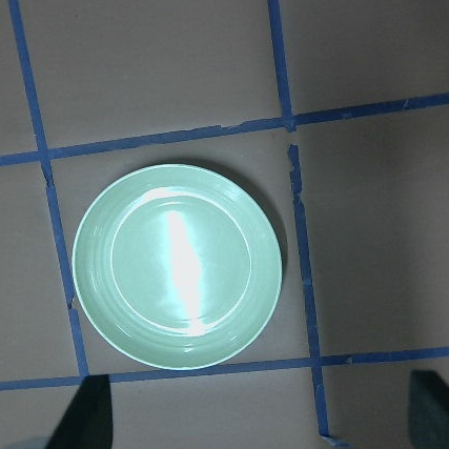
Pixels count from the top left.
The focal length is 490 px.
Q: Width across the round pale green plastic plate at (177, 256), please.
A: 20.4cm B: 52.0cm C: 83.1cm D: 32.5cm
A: A: 20.4cm
